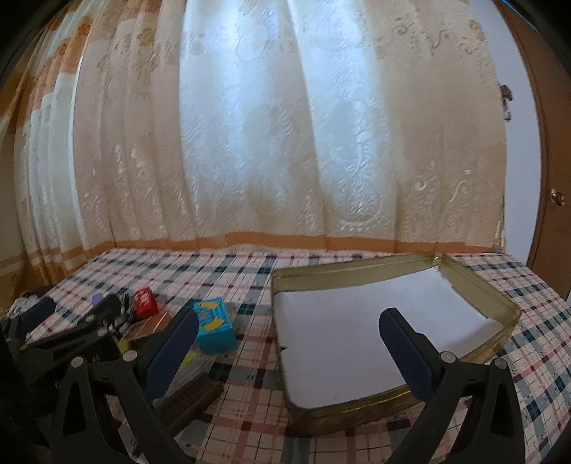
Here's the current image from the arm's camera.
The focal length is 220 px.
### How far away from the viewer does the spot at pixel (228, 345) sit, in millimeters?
216 millimeters.

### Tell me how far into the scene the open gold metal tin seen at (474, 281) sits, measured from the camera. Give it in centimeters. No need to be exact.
23 centimeters.

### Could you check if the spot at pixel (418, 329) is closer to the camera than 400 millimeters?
Yep.

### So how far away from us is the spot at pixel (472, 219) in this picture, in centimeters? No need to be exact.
37 centimeters.

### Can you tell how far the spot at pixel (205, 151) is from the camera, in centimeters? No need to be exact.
39 centimeters.

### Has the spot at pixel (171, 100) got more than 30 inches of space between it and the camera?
Nope.

